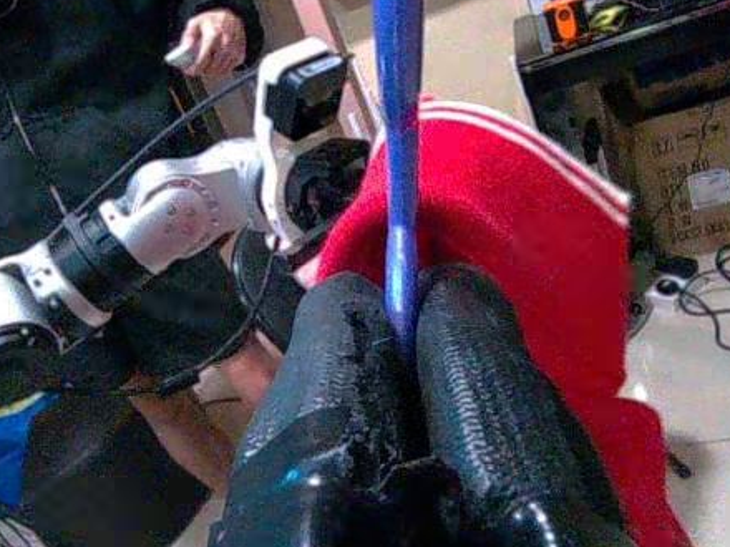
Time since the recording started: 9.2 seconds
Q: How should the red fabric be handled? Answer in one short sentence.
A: Grip it gently by an edge and lift slowly so it doesn't snag or slip.
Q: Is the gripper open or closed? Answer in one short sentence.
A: The gripper looks closed, with its two dark fingers around a blue-purple bar.
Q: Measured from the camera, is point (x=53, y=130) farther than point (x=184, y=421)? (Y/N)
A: N
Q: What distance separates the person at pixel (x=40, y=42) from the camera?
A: 881 millimetres
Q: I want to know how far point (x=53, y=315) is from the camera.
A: 412 millimetres
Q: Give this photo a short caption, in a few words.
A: Robot gripper working with red fabric
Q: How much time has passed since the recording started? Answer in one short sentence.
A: 9.2 seconds have passed since the recording started.
